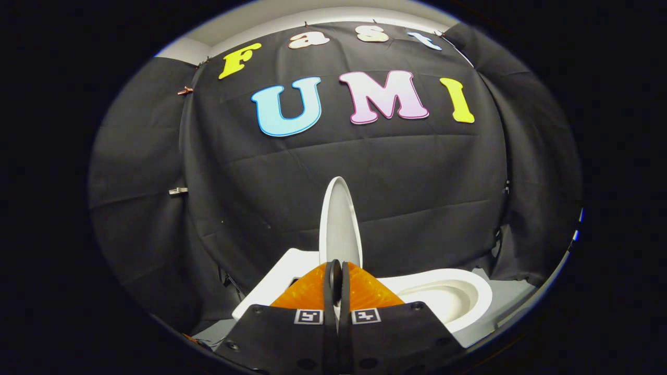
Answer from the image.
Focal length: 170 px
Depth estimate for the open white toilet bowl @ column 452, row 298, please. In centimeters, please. 37.4 centimeters
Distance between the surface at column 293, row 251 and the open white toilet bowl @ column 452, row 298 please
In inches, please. 22.6 inches
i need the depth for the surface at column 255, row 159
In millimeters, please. 648 millimeters
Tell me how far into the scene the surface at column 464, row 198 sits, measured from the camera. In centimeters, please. 66.1 centimeters
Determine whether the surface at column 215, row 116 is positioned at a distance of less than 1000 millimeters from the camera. yes
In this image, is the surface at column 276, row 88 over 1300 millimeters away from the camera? no
